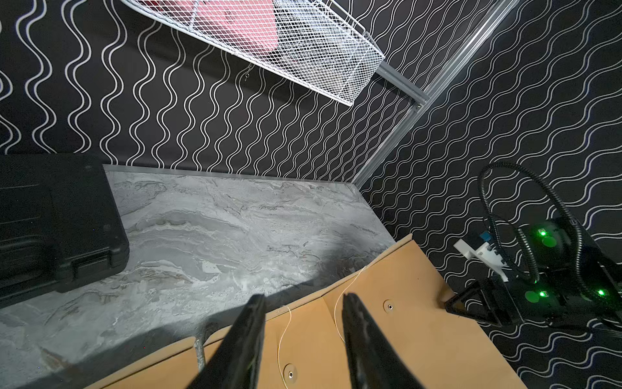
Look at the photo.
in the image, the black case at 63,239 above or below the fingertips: Above
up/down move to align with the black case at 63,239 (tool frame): Down 8.3 cm
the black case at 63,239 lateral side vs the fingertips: Left
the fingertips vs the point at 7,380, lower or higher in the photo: Higher
